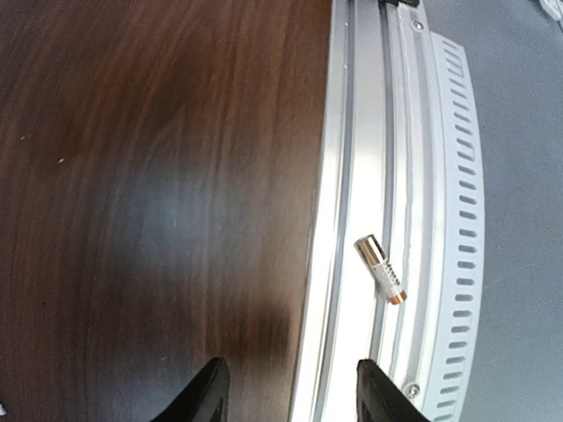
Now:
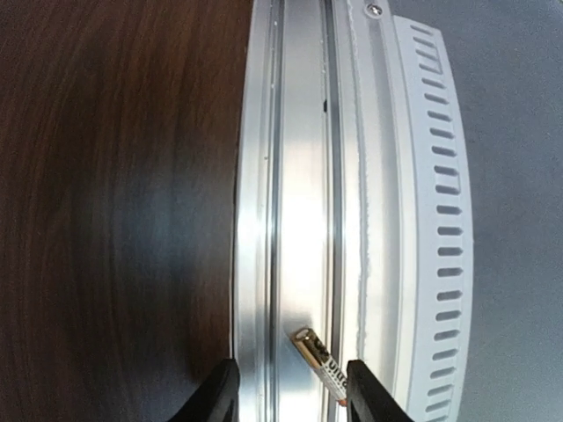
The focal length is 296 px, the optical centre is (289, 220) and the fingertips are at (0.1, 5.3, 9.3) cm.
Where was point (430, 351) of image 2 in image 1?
[455, 275]
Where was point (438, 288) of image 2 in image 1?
[460, 225]
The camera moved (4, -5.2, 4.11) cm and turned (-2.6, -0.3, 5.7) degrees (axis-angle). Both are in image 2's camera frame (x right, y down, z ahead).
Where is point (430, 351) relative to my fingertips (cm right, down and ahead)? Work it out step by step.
Match in image 1: (455, 275)
Lens distortion: too large to triangulate
Depth ≈ 13.5 cm
Right of the camera ≈ 7.5 cm
Down from the camera ≈ 7.0 cm
From the fingertips = (right, down, depth) - fingertips = (7.5, 7.0, 13.5) - (0.1, 5.3, 9.3) = (7.4, 1.7, 4.2) cm
Is that point where the fingertips would close? no
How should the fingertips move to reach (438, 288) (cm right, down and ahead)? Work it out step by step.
Match in image 1: (460, 225)
Lens distortion: too large to triangulate
Depth ≈ 14.0 cm
Right of the camera ≈ 7.9 cm
Down from the camera ≈ 3.6 cm
From the fingertips = (right, down, depth) - fingertips = (7.9, 3.6, 14.0) - (0.1, 5.3, 9.3) = (7.8, -1.7, 4.7) cm
Is that point where the fingertips would close? no
